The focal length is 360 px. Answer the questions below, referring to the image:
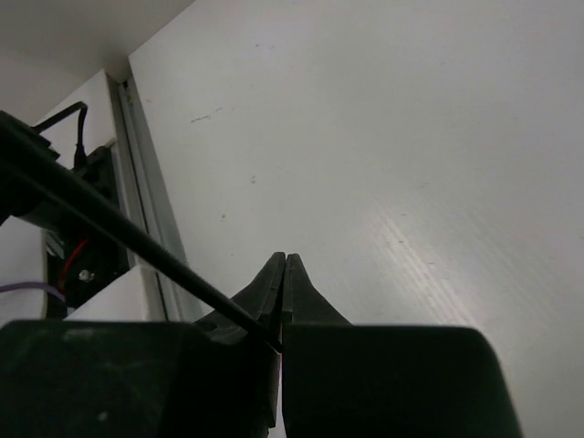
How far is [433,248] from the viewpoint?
0.216m

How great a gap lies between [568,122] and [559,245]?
3.20 inches

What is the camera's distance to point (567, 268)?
0.597 ft

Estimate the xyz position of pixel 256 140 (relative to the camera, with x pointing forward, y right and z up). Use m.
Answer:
(0.330, -0.040, 0.069)

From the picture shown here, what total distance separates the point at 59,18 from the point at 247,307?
0.588 m

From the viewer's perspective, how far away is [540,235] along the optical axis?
19.4 cm

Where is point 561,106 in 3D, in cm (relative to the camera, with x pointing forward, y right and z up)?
(22.2, 16.4, 6.9)

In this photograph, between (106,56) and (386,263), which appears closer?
(386,263)

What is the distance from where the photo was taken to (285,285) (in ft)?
0.348

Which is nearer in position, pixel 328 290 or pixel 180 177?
pixel 328 290

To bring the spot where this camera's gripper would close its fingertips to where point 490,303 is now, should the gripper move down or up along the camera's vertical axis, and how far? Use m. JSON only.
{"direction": "down", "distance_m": 0.027}

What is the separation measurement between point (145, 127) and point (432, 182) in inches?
13.84

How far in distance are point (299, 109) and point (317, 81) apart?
0.034 meters

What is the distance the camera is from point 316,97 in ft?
1.062

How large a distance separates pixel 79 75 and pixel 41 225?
316 millimetres

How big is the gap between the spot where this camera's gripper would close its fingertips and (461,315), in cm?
10.9

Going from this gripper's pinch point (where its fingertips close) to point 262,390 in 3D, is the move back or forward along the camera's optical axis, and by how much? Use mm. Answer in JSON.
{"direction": "back", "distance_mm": 93}

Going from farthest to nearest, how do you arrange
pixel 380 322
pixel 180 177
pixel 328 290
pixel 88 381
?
pixel 180 177 → pixel 328 290 → pixel 380 322 → pixel 88 381

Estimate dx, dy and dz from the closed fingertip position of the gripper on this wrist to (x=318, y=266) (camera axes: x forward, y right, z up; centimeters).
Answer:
(9.5, 1.9, -1.5)

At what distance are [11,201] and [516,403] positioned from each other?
0.380m

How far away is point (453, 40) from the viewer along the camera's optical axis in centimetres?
28.4

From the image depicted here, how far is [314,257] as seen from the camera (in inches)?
9.79

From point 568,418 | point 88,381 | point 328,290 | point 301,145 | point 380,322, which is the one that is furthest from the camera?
point 301,145

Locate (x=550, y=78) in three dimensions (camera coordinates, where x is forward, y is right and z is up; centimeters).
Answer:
(23.3, 16.5, 9.1)

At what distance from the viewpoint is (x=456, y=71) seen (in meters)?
0.269

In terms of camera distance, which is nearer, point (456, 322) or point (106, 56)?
point (456, 322)

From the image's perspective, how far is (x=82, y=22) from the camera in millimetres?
499
